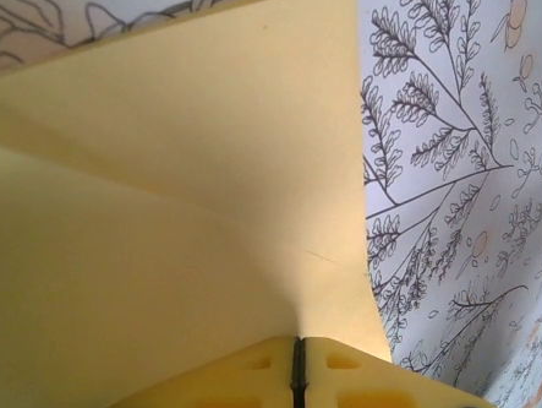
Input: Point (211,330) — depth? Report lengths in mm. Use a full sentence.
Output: As far as I can tell, point (211,330) is 77 millimeters from the camera.
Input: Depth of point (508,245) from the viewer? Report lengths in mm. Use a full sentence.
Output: Point (508,245) has a depth from the camera of 169 millimeters.
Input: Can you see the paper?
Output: yes
